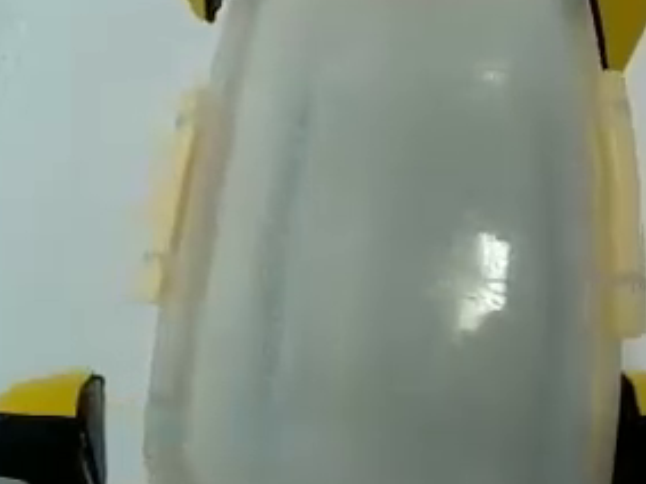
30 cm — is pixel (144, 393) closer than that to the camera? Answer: yes
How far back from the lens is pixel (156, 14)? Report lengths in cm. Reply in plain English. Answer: The camera is separated from pixel (156, 14) by 24.9 cm.
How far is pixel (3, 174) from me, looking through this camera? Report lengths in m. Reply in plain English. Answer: Pixel (3, 174) has a depth from the camera of 0.261 m.
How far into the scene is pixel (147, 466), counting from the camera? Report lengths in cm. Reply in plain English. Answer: From the lens, pixel (147, 466) is about 18.4 cm away.
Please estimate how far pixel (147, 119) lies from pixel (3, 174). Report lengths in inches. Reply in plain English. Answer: The vector from pixel (147, 119) to pixel (3, 174) has a length of 4.9 in.
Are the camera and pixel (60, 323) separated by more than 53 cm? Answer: no
